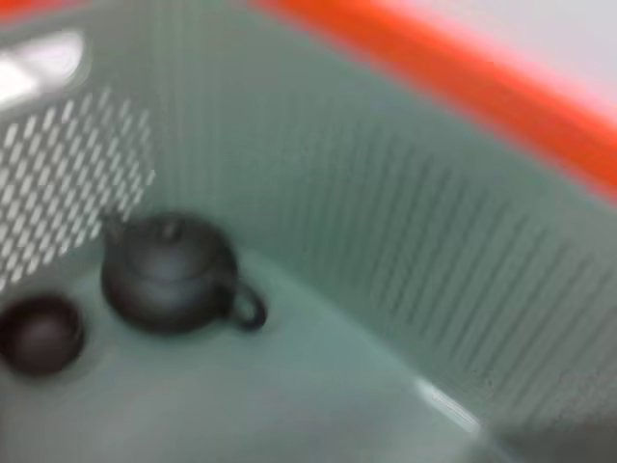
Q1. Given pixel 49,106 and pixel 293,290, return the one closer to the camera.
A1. pixel 49,106

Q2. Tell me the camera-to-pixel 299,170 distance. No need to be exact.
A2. 13 inches

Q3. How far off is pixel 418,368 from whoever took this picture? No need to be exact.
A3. 14 inches

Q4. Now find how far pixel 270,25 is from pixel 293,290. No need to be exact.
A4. 7 inches

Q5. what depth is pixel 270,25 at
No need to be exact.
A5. 11 inches

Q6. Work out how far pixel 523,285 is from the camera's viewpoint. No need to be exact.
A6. 11 inches

